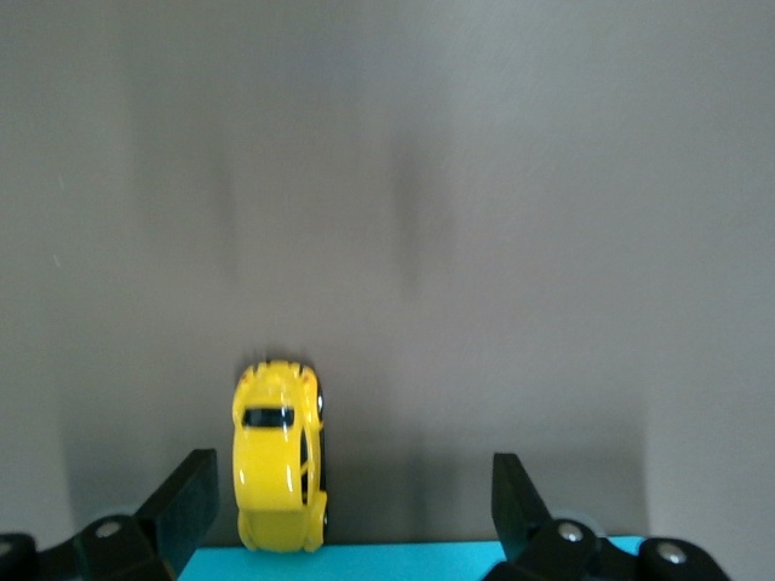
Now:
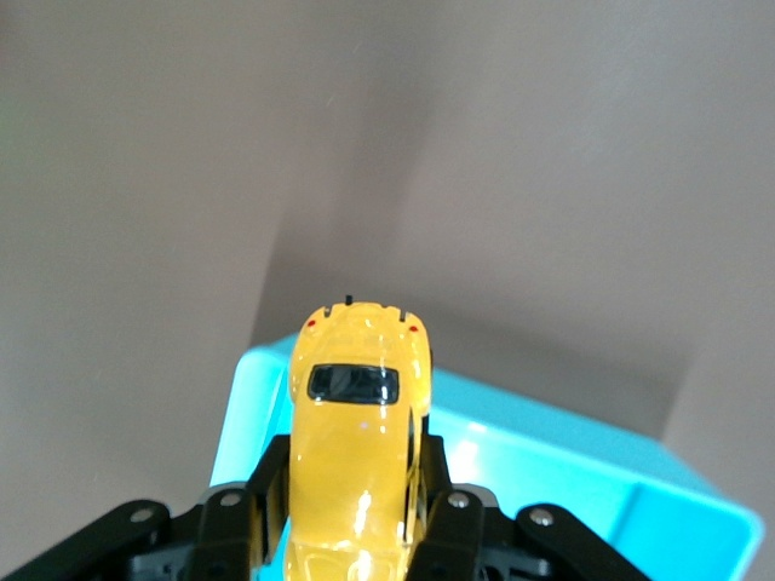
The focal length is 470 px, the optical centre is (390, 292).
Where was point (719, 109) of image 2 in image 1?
[546, 95]
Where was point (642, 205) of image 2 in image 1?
[501, 248]
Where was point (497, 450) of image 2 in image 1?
out of view
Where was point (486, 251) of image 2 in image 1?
[328, 376]
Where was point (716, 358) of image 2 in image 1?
[676, 404]
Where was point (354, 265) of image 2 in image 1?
[172, 452]
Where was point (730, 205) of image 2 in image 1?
[612, 208]
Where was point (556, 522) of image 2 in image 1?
on the gripper
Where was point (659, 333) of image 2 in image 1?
[591, 399]
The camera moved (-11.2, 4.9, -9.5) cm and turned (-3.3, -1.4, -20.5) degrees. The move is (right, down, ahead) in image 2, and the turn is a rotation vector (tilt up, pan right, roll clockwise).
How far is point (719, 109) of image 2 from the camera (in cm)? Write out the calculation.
In image 1: (546, 95)
Lens distortion: small
Without the rotation = (546, 95) rotated by (3.3, 1.4, 20.5) degrees = (629, 133)
Disparity in x = 629 - 719 = -90 px
Pixels from centre = 629 - 390 = 239 px
Depth = (focal length · move right - pixels from centre · move ahead) / disparity = (470 · (-11.2) - 239 · (-9.5)) / (-90) = (-5264 - (-2270.5)) / (-90) = -2993.5 / (-90) = 33.3 cm
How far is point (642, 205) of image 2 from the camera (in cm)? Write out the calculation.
In image 1: (501, 248)
Lens distortion: small
Without the rotation = (501, 248) rotated by (3.3, 1.4, 20.5) degrees = (527, 265)
Disparity in x = 527 - 642 = -115 px
Pixels from centre = 527 - 390 = 137 px
Depth = (focal length · move right - pixels from centre · move ahead) / disparity = (470 · (-11.2) - 137 · (-9.5)) / (-115) = (-5264 - (-1301.5)) / (-115) = -3962.5 / (-115) = 34.5 cm
